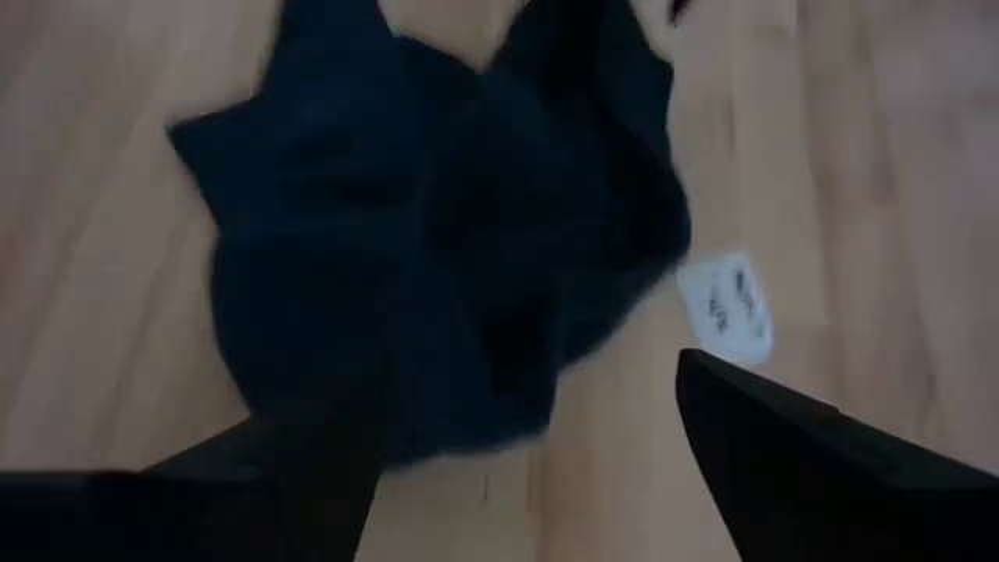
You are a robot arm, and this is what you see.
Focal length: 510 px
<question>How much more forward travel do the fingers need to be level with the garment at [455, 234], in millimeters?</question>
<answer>117 mm</answer>
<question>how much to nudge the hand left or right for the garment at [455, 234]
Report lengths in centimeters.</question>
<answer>left 3.2 cm</answer>
